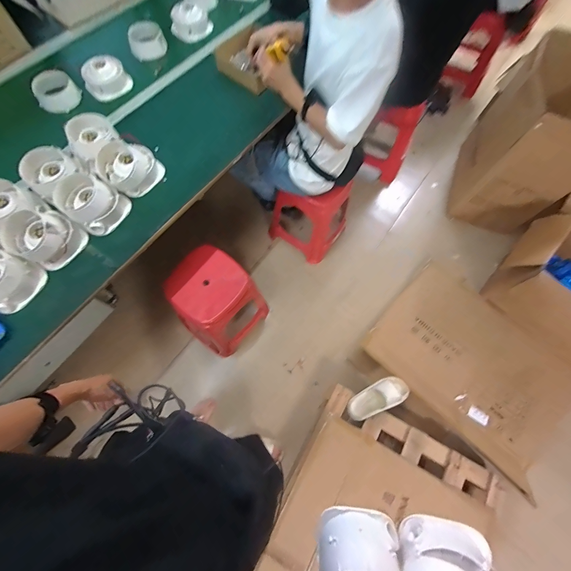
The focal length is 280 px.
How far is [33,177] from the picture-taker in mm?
792

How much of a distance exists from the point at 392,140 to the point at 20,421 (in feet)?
6.319

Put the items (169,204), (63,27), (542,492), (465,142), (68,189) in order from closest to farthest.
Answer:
1. (68,189)
2. (169,204)
3. (63,27)
4. (542,492)
5. (465,142)

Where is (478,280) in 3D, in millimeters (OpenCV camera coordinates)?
(1056, -27, 1554)

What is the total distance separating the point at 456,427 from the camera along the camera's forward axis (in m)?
1.265

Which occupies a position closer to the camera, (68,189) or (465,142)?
(68,189)

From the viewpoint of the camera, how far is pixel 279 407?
131.7 cm

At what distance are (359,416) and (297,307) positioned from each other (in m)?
0.579

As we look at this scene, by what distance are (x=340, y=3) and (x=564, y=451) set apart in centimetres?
215.4

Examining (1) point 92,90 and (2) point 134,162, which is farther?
(1) point 92,90

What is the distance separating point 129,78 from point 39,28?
0.430 metres

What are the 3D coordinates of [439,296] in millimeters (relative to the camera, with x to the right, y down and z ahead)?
(820, 57, 1510)

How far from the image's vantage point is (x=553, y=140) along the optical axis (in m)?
1.154

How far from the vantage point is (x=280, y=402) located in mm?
1324

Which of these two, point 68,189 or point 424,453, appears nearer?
point 68,189

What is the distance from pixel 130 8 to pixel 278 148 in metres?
0.836

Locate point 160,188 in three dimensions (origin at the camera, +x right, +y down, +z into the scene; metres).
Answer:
(-0.379, -0.296, 0.864)

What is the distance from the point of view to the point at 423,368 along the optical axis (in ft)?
4.521

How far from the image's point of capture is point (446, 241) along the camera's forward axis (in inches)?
65.00

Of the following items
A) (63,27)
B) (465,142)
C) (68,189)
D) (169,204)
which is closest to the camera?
(68,189)

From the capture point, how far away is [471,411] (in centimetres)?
129.2

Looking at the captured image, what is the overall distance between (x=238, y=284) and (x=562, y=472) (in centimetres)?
183.9

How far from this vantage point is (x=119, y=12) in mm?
1116
